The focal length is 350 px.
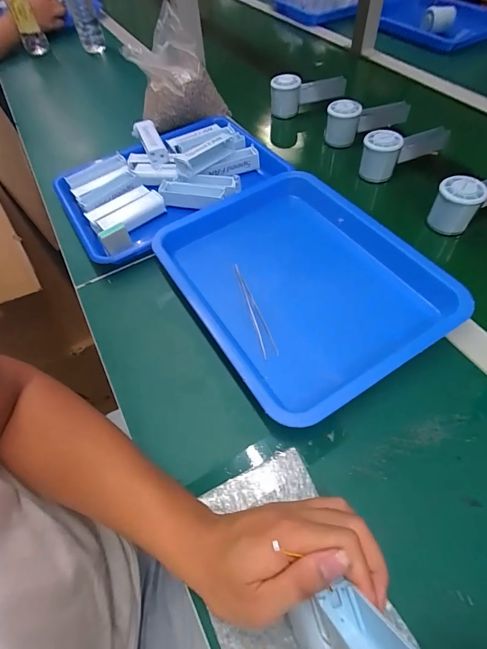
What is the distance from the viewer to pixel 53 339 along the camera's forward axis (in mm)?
645

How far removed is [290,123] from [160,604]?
80.9 cm

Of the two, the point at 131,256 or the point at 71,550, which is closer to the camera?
the point at 71,550

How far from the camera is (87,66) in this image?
102.1 centimetres

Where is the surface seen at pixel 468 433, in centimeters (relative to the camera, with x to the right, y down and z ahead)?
(21.4, 10.3, 33.3)

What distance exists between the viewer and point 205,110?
0.663 m

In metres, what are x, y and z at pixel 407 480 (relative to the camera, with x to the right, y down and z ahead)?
(0.147, 0.140, 0.315)

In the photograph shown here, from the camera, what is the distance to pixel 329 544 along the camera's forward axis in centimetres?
22.1

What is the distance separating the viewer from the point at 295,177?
52.0 centimetres

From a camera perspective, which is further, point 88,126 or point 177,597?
point 88,126

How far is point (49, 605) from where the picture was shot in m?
0.251

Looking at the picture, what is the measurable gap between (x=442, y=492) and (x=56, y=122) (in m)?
1.370

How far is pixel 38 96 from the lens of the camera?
43.18 inches

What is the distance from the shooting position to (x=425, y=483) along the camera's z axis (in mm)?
314

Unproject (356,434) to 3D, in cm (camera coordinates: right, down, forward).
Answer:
(11.0, 10.7, 34.0)

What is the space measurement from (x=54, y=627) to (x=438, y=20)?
1.292m

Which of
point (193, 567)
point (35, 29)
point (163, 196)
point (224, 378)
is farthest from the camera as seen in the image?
point (35, 29)

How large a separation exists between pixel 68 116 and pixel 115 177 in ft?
2.493

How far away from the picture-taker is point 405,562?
281mm

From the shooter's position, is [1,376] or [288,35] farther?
[288,35]

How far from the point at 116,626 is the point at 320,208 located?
538mm

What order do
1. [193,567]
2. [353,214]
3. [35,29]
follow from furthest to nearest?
[35,29], [353,214], [193,567]

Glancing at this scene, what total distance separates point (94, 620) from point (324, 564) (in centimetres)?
21.0
